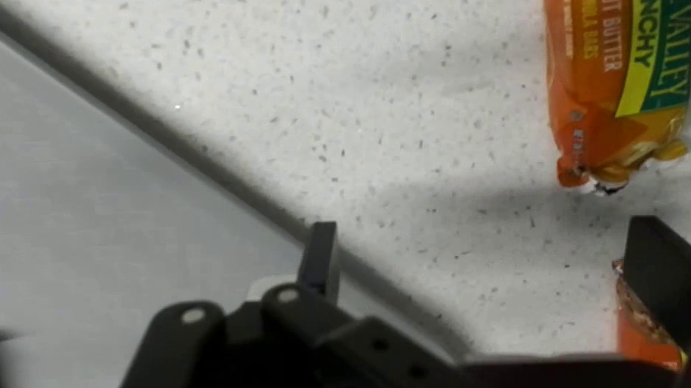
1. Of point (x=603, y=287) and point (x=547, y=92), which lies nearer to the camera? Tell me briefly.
Should be point (x=547, y=92).
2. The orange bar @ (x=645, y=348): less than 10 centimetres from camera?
nope
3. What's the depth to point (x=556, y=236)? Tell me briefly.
About 21.4 centimetres from the camera.
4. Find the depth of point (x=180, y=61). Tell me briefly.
19.8 centimetres, roughly.
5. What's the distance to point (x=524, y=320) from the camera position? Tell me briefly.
It's roughly 23.5 centimetres from the lens.
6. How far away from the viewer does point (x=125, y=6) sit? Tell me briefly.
It's about 19.1 centimetres away.
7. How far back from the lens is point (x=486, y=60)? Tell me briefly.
The depth is 18.6 centimetres.
